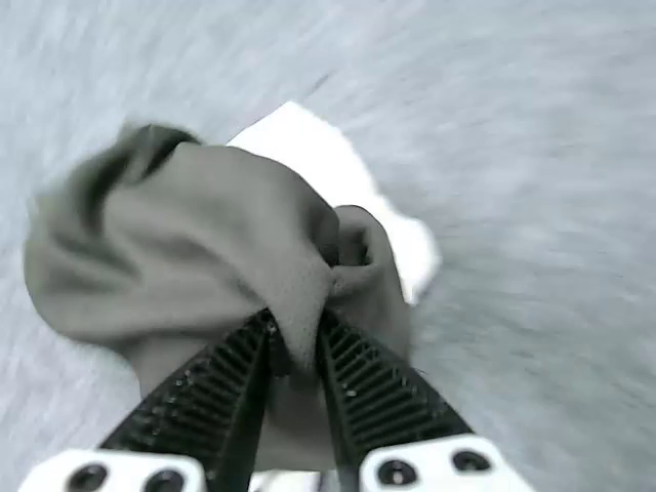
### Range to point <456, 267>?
0.279 m.

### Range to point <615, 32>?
0.287 m.

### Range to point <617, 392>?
0.257 m.

